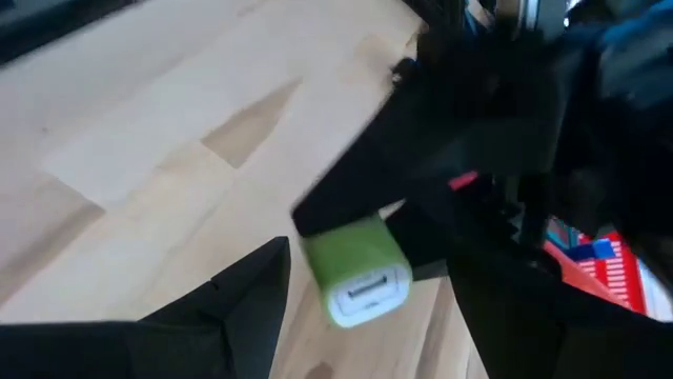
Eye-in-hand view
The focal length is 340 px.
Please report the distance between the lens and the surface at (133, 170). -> 202 mm
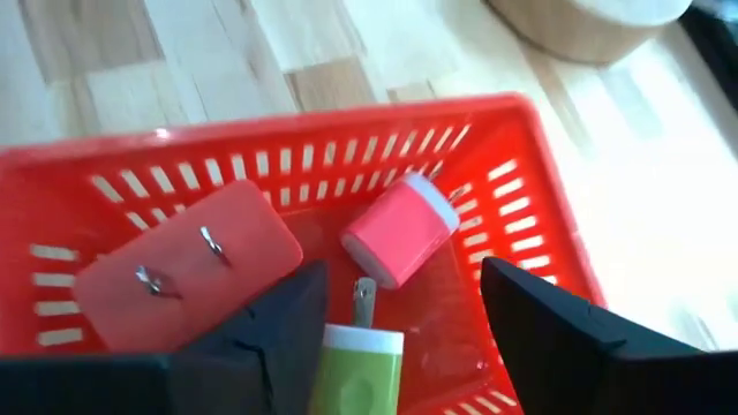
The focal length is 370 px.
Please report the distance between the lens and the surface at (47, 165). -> 87 mm
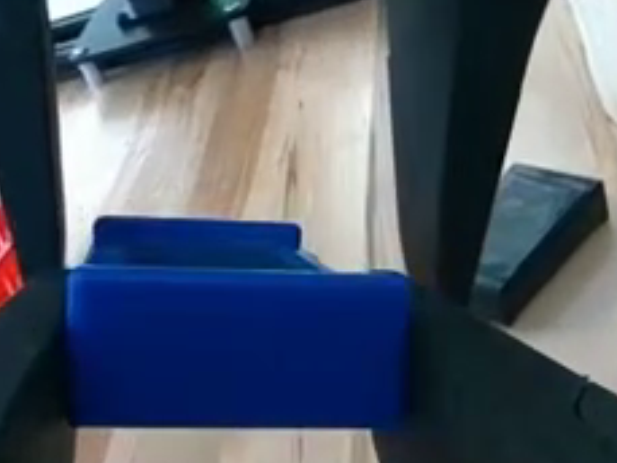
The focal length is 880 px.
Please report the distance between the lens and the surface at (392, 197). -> 374 mm
